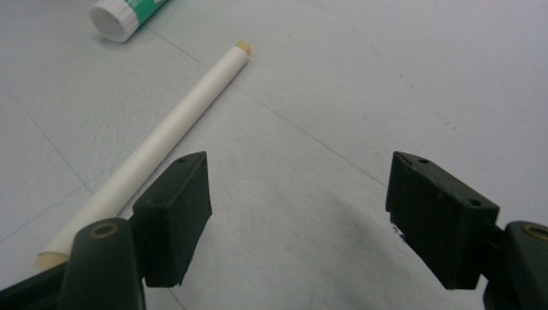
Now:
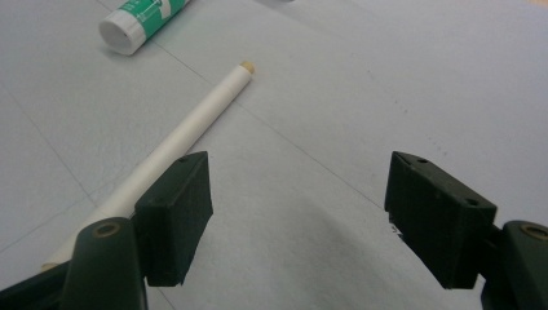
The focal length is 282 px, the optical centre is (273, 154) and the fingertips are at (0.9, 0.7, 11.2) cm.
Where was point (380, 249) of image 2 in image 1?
[386, 229]
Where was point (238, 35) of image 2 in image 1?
[233, 16]
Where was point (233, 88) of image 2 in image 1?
[229, 70]
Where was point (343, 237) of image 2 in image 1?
[346, 217]
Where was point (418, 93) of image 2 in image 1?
[424, 67]
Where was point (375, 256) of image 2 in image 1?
[380, 236]
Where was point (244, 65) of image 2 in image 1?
[240, 45]
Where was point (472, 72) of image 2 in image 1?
[481, 42]
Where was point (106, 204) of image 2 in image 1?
[102, 192]
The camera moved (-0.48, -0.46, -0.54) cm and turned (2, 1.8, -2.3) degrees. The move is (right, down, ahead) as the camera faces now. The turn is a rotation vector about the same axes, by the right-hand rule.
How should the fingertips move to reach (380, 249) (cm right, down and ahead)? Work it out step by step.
In image 1: (386, 229)
Lens distortion: small
Without the rotation = (386, 229) rotated by (-2, -1.8, 2.3) degrees = (374, 243)
Disparity in x = 374 - 380 = -6 px, too small to triangulate
Estimated depth ≈ 12.7 cm
Right of the camera = (x - centre x) × depth / focal length = (380 - 273) × 12.7 / 282 = 4.8 cm
Down from the camera = (y - centre y) × depth / focal length = (249 - 154) × 12.7 / 282 = 4.3 cm
Offset = (right, down, depth) - fingertips = (4.8, 4.3, 12.7) - (0.9, 0.7, 11.2) = (3.9, 3.6, 1.5) cm
Between the fingers? no
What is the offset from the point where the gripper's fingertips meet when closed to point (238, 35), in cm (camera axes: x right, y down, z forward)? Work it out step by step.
In image 1: (233, 16)
Lens distortion: small
Without the rotation = (233, 16) rotated by (-2, -1.8, 2.3) degrees = (230, 26)
Disparity in y = 26 - 35 = -9 px, too small to triangulate
Estimated depth ≈ 21.7 cm
Right of the camera = (x - centre x) × depth / focal length = (238 - 273) × 21.7 / 282 = -2.7 cm
Down from the camera = (y - centre y) × depth / focal length = (35 - 154) × 21.7 / 282 = -9.2 cm
Offset = (right, down, depth) - fingertips = (-2.7, -9.2, 21.7) - (0.9, 0.7, 11.2) = (-3.6, -9.9, 10.5) cm
Between the fingers? no
